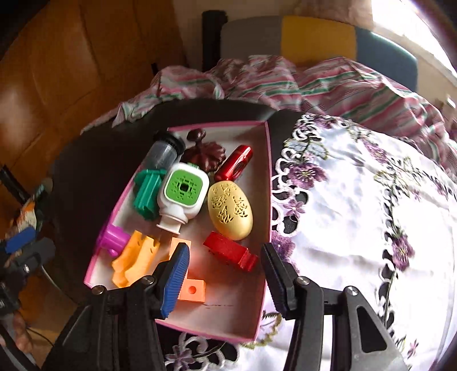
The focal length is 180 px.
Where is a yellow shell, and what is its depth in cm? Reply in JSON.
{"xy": [229, 207], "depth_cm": 17.4}
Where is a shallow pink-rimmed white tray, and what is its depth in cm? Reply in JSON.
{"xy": [230, 312], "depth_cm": 13.6}
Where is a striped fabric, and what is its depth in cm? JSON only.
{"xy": [340, 86], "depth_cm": 40.5}
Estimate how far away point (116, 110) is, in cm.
64.3
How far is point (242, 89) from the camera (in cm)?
54.2
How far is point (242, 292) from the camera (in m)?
0.147
